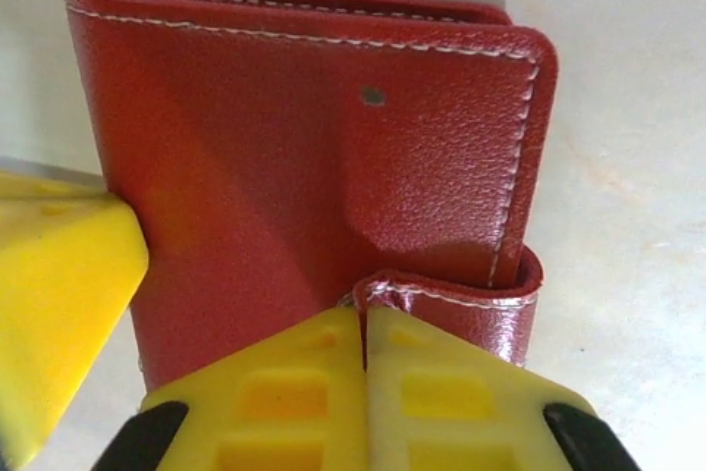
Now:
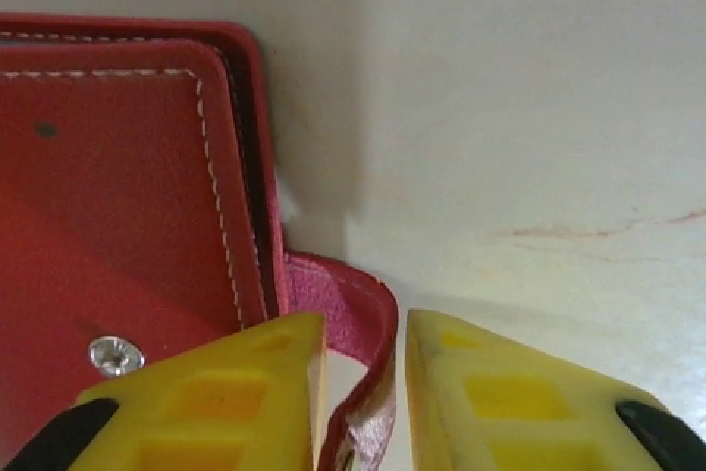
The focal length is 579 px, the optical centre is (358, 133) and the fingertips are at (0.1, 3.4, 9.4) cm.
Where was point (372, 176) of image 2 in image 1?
[588, 163]
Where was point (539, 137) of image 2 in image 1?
out of view
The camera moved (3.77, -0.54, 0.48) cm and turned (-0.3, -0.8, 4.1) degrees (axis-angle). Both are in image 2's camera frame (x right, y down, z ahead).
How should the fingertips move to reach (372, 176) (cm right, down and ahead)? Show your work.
Same point in image 1: (588, 163)
Lens distortion: small
Corrected for the turn = (588, 163) rotated by (0.3, 0.8, -4.1) degrees = (599, 143)
Parallax in x = 599 - 372 = 227 px
Pixels from centre = 599 - 358 = 241 px
Depth = (focal length * move right - pixels from centre * move ahead) / parallax = (579 * 3.77 - 241 * 0.48) / 227 = (2182.83 - 115.68) / 227 = 2067.15 / 227 = 9.1 cm
Right of the camera = (x - centre x) * depth / focal length = (372 - 358) * 9.1 / 579 = 0.2 cm
Down from the camera = (y - centre y) * depth / focal length = (176 - 133) * 9.1 / 579 = 0.7 cm
From the fingertips = (right, down, depth) - fingertips = (0.2, 0.7, 9.1) - (0.1, 3.4, 9.4) = (0.1, -2.7, -0.3) cm
Would closing now pinch that exact spot? no
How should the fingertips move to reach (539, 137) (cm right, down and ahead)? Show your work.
Same point in image 1: out of view, so can't triangulate
Depth by eye: about 7.9 cm
Right of the camera = (x - centre x) * depth / focal length = (539 - 358) * 7.9 / 579 = 2.5 cm
Down from the camera = (y - centre y) * depth / focal length = (137 - 133) * 7.9 / 579 = 0.1 cm
From the fingertips = (right, down, depth) - fingertips = (2.5, 0.1, 7.9) - (0.1, 3.4, 9.4) = (2.4, -3.3, -1.5) cm
Would closing now pinch that exact spot? no
